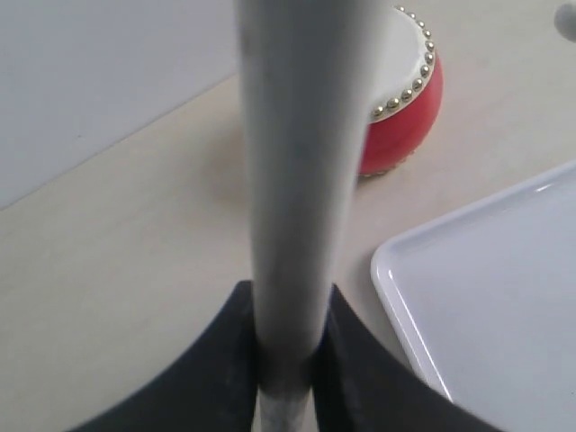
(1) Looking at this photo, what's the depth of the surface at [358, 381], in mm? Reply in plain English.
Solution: The camera is 73 mm from the surface at [358, 381].
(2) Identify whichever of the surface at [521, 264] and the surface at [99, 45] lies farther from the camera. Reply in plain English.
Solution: The surface at [99, 45] is deeper.
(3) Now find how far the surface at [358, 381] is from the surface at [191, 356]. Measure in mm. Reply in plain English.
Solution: I get 29 mm.
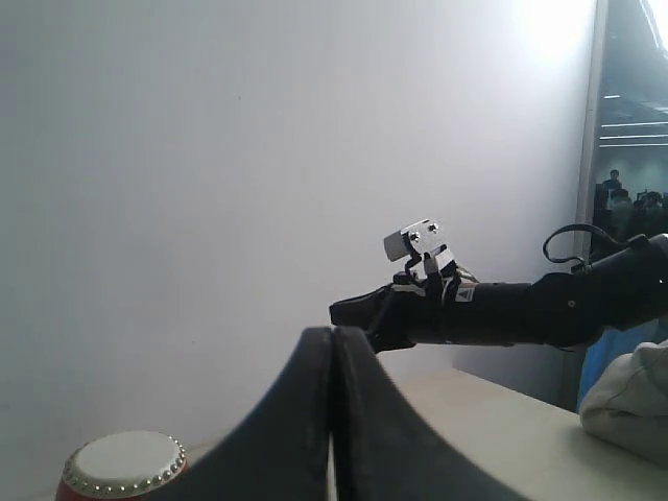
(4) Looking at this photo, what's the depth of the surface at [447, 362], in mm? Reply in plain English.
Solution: The camera is 1186 mm from the surface at [447, 362].
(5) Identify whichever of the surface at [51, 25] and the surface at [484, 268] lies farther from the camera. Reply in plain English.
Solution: The surface at [484, 268] is deeper.
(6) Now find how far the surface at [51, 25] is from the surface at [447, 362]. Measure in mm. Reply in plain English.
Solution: I get 993 mm.
